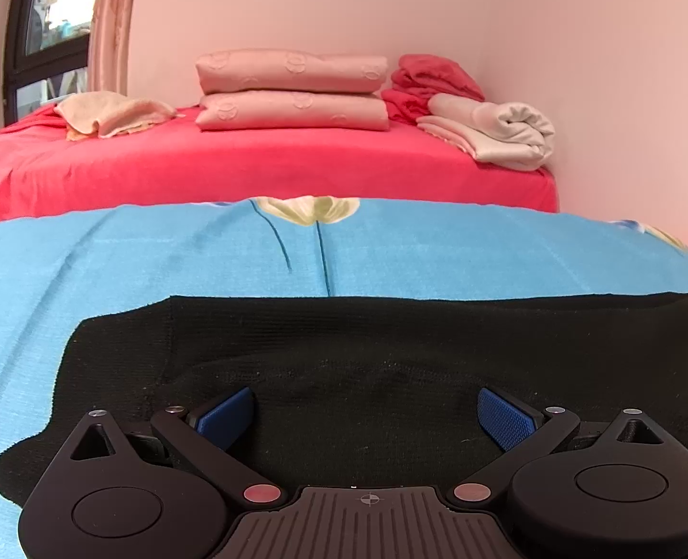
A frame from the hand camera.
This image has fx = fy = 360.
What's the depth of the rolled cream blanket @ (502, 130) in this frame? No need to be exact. ~0.77 m.
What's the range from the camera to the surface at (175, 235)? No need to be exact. ~0.28 m.
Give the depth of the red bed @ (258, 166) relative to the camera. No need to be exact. ~0.73 m.
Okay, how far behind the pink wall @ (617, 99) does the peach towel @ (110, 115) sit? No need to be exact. ~0.15 m.
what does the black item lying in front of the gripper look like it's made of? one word Fabric
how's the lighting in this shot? The room is evenly and brightly lit, with no harsh shadows.
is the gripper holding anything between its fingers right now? No, nothing gripped
